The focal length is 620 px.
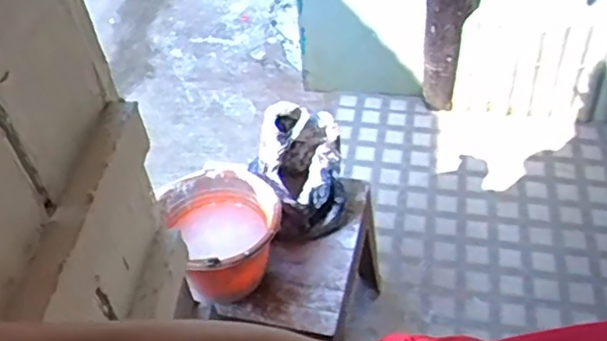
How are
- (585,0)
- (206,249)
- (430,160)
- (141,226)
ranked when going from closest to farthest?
(141,226)
(206,249)
(585,0)
(430,160)

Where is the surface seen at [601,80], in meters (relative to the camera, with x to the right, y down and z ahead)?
(0.894, -0.269, 1.852)

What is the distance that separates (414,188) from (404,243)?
231 millimetres

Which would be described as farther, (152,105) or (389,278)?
(152,105)

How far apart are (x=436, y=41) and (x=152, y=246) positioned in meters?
1.312

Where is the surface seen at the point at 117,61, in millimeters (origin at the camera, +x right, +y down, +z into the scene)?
(-828, -486, 2750)

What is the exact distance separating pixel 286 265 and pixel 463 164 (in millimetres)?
944

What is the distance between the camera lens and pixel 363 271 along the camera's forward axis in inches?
70.14

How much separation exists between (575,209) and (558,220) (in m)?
0.062

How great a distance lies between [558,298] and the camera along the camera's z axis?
66.90 inches

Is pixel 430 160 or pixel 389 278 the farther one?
pixel 430 160

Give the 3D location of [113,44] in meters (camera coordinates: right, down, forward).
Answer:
(-0.865, -0.576, 2.813)

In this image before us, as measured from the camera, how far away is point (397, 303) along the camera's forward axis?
5.737 feet

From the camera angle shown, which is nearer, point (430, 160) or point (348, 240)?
point (348, 240)

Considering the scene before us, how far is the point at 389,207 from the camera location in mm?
2017

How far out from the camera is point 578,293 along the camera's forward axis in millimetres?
1698

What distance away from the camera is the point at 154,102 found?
8.083ft

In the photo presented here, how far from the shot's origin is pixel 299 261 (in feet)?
4.566

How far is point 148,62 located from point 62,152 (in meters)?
2.040

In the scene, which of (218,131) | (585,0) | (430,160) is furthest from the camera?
(218,131)

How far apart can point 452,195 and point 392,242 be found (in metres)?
0.259

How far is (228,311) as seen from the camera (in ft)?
4.288

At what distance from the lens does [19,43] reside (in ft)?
1.795
